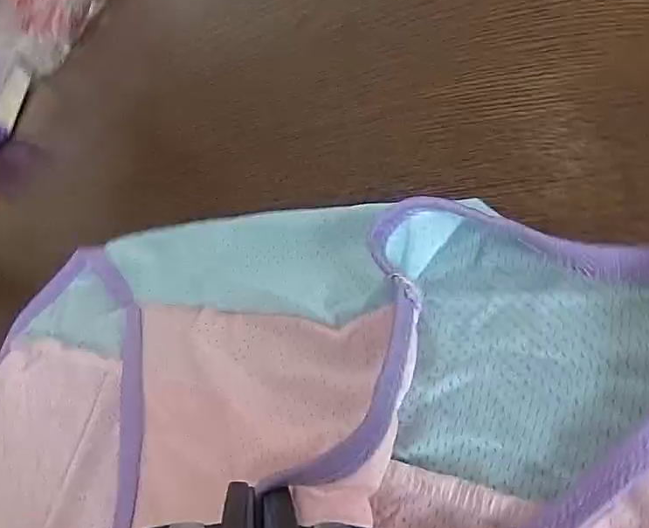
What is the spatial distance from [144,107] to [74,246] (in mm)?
108

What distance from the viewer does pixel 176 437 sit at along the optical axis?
9.67 inches

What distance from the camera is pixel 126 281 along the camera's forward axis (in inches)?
12.71

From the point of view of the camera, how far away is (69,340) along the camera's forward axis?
344 millimetres

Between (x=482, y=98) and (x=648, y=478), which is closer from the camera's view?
(x=648, y=478)

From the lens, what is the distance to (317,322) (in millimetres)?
219

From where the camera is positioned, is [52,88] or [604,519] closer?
[604,519]

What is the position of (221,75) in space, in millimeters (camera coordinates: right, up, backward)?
(-58, 112, -369)

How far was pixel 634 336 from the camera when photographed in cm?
14.8

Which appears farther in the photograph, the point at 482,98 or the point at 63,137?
the point at 63,137

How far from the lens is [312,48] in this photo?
31.5cm

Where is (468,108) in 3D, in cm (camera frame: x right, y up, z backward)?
(5.2, 5.6, -22.7)

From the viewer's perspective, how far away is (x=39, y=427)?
32.9 cm

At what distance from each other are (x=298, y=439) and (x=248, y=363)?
1.70 inches

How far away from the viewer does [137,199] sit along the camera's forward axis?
1.219 ft

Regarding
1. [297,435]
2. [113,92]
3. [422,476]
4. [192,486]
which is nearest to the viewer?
[422,476]

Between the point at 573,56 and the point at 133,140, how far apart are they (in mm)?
300

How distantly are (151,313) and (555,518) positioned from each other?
21.0 cm

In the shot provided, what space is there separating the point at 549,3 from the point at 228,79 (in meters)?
0.197

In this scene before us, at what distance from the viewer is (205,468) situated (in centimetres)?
22.6

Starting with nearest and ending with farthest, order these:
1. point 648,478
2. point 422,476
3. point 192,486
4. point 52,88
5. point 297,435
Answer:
1. point 648,478
2. point 422,476
3. point 297,435
4. point 192,486
5. point 52,88

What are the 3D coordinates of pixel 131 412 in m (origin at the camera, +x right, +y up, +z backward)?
(-0.085, -0.065, -0.273)
